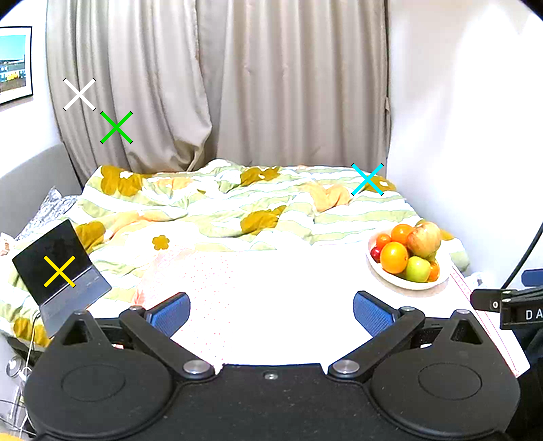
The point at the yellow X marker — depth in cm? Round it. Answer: 68 centimetres
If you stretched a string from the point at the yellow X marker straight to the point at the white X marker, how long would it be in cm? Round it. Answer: 118 centimetres
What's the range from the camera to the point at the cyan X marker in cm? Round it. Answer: 126 centimetres
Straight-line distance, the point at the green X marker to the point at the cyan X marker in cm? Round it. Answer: 153 centimetres
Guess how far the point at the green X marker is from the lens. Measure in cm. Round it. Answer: 126 centimetres
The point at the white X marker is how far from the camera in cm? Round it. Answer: 106 centimetres
